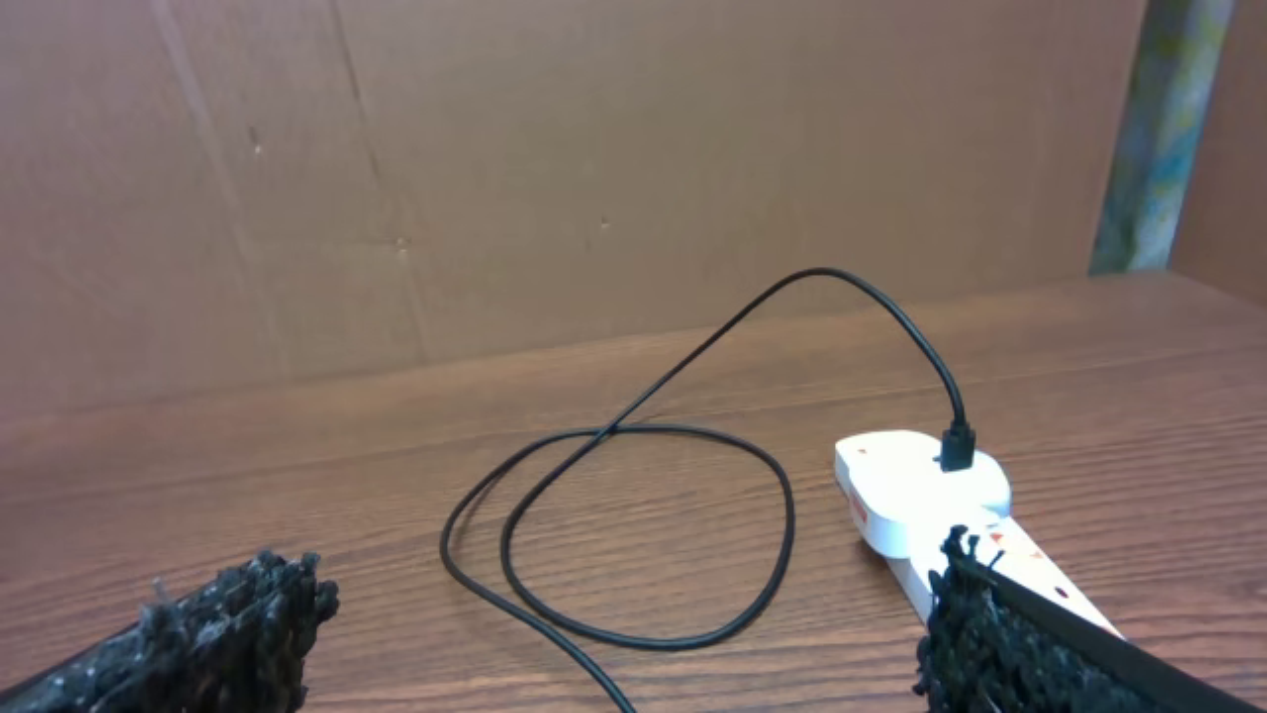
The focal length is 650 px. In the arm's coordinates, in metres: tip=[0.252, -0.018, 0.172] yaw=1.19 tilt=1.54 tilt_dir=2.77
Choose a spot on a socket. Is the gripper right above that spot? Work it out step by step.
Socket: at (931, 498)
Going straight down, the gripper lands: below the image
Gap right in the image ≈ 0.123 m
Gap up in the image ≈ 0.166 m
Image right, in the arm's axes = (cos(yaw), sin(yaw)) = (cos(1.19), sin(1.19)) = (0.372, 0.928)
Image up, in the arm's axes = (-sin(yaw), cos(yaw)) = (-0.928, 0.372)
Move = gap right · image right + gap up · image up = 0.123 · (0.372, 0.928) + 0.166 · (-0.928, 0.372) = (-0.108, 0.176) m
Goal = tip + move = (0.252, -0.018) + (-0.108, 0.176) = (0.144, 0.158) m
Length of the move = √((-0.108)² + 0.176²) = 0.206 m
Lined up (within 0.02 m)? 0.206 ≥ 0.02, so no
